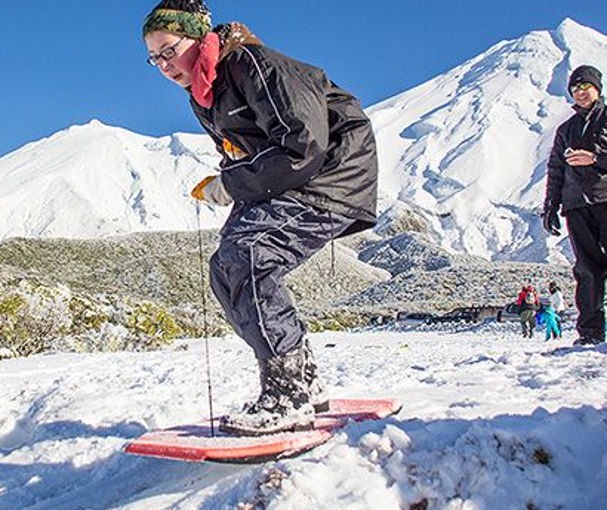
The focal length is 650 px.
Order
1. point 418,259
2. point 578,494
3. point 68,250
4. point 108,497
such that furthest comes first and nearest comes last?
point 418,259 > point 68,250 > point 108,497 > point 578,494

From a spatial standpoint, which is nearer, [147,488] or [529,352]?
[147,488]

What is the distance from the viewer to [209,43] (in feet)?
7.68

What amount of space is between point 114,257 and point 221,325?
1098 centimetres

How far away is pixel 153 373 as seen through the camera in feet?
16.1

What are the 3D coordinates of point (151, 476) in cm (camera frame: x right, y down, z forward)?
(-55, 80, 235)

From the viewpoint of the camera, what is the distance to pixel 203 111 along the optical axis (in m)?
2.60

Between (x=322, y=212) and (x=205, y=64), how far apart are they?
2.29ft

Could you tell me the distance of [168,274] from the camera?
22516 millimetres

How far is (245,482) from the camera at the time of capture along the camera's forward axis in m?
1.81

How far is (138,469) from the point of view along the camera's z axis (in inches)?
96.5

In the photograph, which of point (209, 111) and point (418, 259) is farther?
point (418, 259)

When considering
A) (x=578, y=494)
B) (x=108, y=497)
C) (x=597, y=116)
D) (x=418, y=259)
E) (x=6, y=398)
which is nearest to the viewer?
(x=578, y=494)

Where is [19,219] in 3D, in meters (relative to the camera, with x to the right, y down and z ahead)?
(-32.20, -4.02, 71.84)

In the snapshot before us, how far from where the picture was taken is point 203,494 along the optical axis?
187 cm

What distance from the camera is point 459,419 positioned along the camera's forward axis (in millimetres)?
2209

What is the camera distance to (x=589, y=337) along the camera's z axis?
188 inches

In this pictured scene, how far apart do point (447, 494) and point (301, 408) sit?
766 mm

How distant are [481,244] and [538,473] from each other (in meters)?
69.5

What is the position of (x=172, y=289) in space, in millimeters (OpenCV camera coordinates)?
(-4361, 1124, 21469)

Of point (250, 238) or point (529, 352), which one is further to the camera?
point (529, 352)

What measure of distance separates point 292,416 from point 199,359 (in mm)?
3838

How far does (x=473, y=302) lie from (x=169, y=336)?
47.5ft
